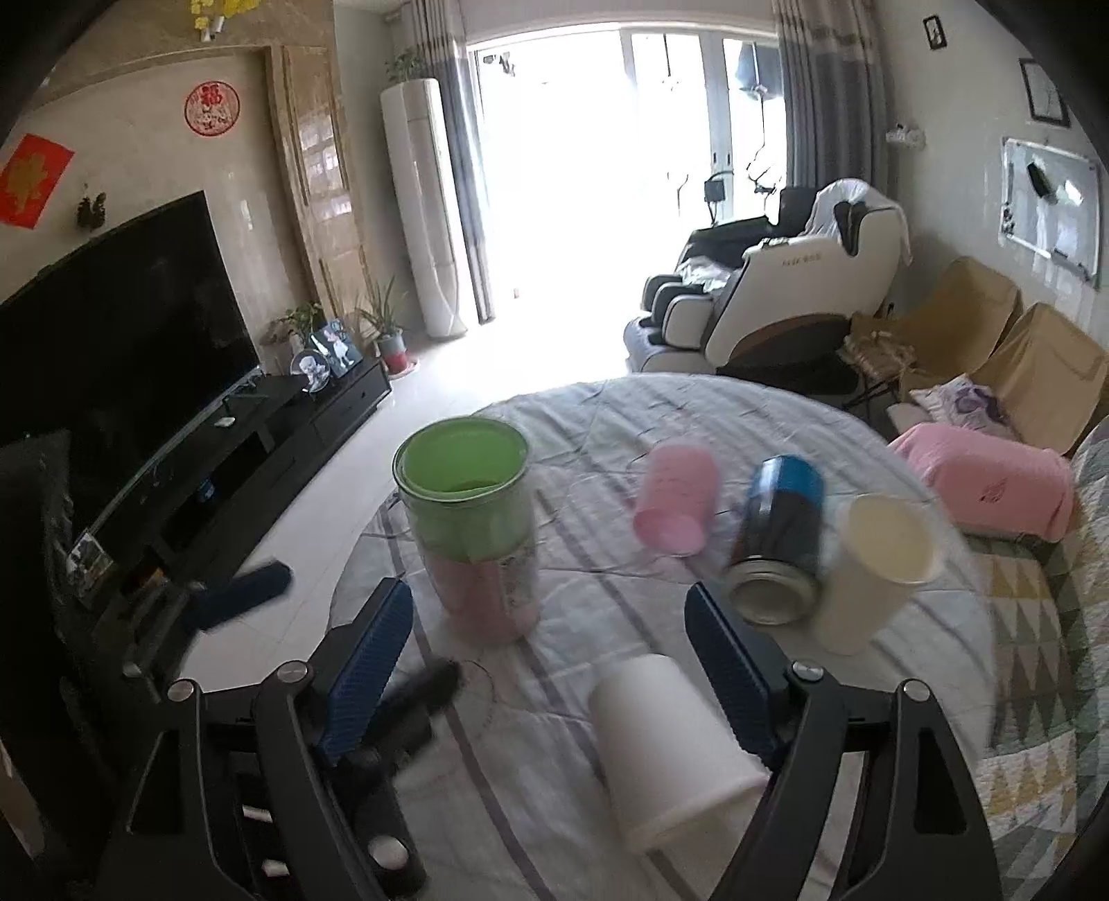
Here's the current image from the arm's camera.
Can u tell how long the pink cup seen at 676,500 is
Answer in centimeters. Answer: Somewhere around 8.3 cm.
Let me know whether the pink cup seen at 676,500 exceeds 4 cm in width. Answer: yes
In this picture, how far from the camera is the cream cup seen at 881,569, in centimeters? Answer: Somewhere near 16.1 cm.
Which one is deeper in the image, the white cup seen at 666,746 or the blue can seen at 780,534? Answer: The more distant is the blue can.
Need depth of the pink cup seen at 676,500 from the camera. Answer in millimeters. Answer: About 268 mm.
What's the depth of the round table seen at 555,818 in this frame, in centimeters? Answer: Estimated at 16.4 cm.
